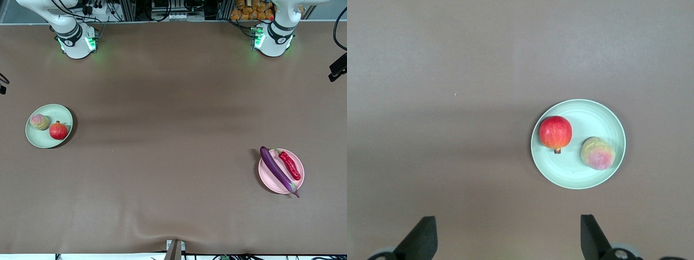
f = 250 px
What is the direct line distance between the spot at pixel [655, 177] and the green plate near [574, 170]? In centimeters, please.
20.5
What's the distance to the spot at pixel [517, 43] from the camera position? In centimeters, please.
58.3
What depth does the camera see the green plate near [574, 170] at? In centimeters, please.
62.4
Depth estimate for the spot at pixel [483, 56], please. In centimeters, please.
59.9
depth from camera for the spot at pixel [373, 191]
In centimeters, please.
72.1
Estimate depth: the spot at pixel [655, 177]. In centimeters, please.
60.6
